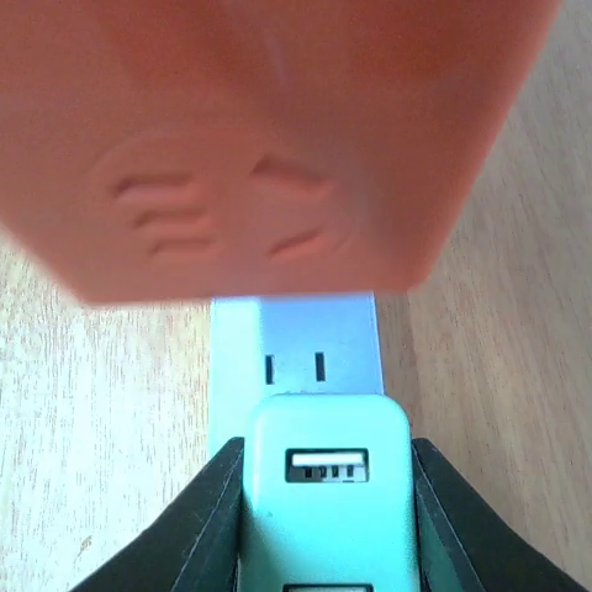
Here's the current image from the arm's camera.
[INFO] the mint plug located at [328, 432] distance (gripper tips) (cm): 2.6
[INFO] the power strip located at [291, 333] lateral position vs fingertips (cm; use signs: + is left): 0.9
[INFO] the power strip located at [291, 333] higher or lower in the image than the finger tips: higher
